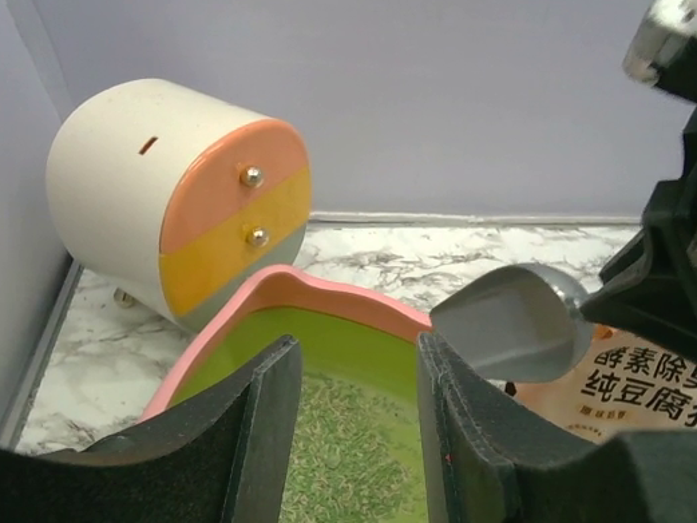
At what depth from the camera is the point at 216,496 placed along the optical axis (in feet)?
0.235

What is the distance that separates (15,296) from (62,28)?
0.320 m

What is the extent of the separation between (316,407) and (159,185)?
0.275 metres

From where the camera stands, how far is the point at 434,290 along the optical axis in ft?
2.384

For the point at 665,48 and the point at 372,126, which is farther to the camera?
the point at 372,126

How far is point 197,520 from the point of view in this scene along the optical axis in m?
0.064

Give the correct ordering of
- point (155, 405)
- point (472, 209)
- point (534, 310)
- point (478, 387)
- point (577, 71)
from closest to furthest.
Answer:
point (478, 387) → point (534, 310) → point (155, 405) → point (577, 71) → point (472, 209)

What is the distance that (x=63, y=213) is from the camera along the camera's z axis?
544 millimetres

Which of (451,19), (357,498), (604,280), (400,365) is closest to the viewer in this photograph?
(604,280)

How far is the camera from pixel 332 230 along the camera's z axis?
0.813 meters

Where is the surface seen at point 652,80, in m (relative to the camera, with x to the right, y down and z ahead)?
(0.096, -0.057, 0.161)

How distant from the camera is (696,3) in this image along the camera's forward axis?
0.474 ft

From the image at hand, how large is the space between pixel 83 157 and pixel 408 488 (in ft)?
1.470

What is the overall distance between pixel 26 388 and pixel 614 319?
1.923 feet

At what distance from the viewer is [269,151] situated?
0.550 m

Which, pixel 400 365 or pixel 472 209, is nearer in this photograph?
pixel 400 365

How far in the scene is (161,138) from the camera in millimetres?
500

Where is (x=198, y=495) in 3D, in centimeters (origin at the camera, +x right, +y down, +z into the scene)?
(-1.8, 2.9, 6.4)

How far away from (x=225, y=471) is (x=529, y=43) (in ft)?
2.446

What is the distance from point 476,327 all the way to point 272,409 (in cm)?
28.8

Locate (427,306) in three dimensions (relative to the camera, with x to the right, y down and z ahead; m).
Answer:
(0.107, 0.061, 0.700)

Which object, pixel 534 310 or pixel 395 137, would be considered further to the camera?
pixel 395 137

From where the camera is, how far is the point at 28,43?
645 millimetres
